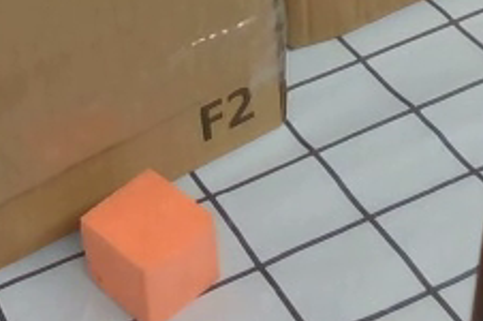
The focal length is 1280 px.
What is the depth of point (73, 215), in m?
0.52
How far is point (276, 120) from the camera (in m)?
0.55
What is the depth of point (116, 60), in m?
0.48
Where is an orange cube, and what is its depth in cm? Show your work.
Pixel: (148, 238)
Edges: (110, 197), (194, 297)
Span in pixels = sqrt((194 - 110)**2 + (297 - 197)**2) = 131 px
Physical span ~ 4.8 cm
Distance = focal length * physical span / span in pixels = 1280 * 4.8 / 131 = 46.9 cm
